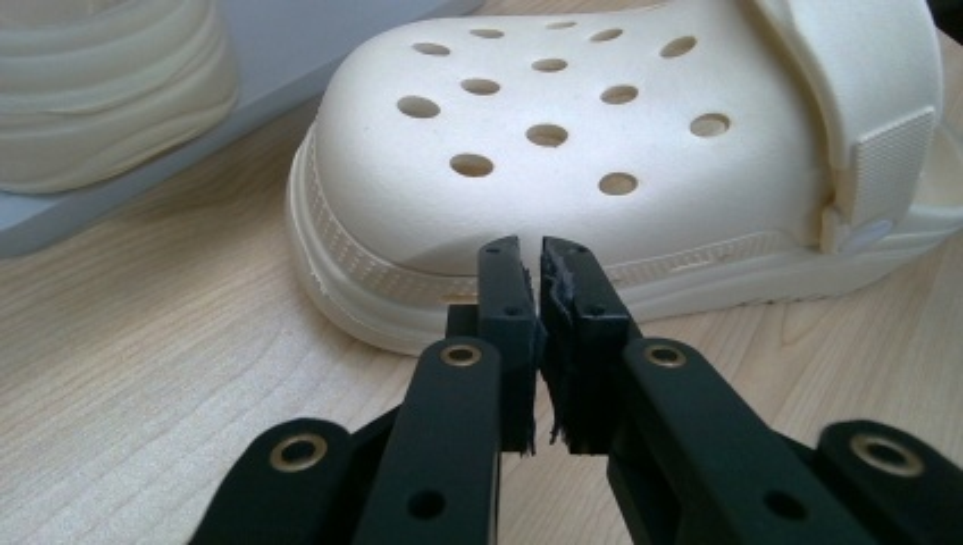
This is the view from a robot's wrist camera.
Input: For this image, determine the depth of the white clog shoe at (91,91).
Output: 4.4 in
